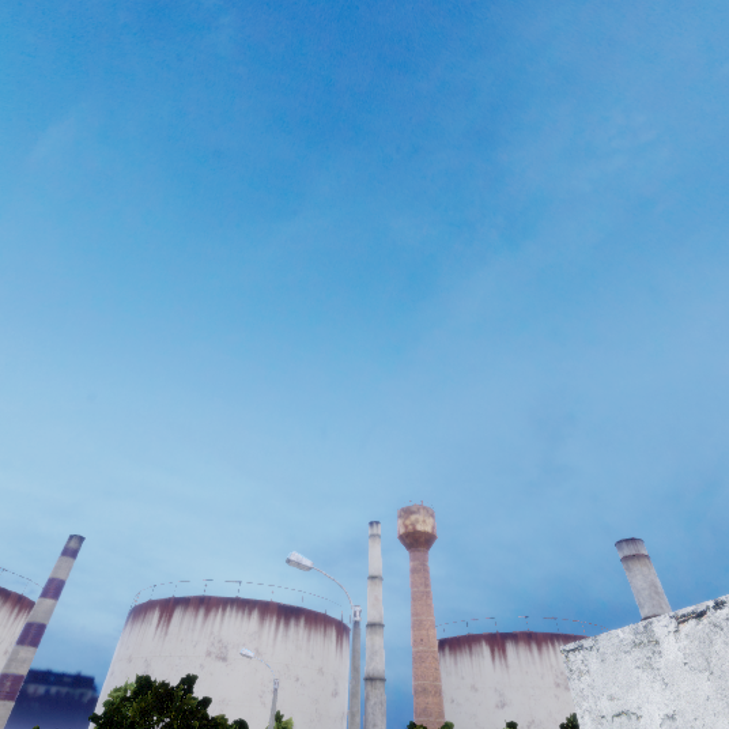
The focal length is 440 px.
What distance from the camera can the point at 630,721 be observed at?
1052cm

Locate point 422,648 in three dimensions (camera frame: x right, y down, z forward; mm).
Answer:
(8963, 45822, 71891)

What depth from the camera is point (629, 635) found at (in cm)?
1095

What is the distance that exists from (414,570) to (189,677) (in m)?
49.7

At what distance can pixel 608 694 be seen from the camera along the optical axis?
11.2 meters

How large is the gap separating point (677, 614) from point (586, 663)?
3352 mm

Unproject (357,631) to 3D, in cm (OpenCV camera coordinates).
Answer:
(-29, 823, 1361)

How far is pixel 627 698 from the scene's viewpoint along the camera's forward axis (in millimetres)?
10687

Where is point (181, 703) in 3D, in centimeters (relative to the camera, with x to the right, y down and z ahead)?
(-1429, 2639, 3418)

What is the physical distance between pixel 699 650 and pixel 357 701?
27.9 ft

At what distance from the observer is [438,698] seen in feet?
222

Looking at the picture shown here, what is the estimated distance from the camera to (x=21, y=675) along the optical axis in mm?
75358

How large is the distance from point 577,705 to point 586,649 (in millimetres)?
1448

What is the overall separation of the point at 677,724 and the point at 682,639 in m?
1.61

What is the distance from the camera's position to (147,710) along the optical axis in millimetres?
34307

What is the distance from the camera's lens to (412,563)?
81.2 meters

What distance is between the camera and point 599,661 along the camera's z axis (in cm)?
1163
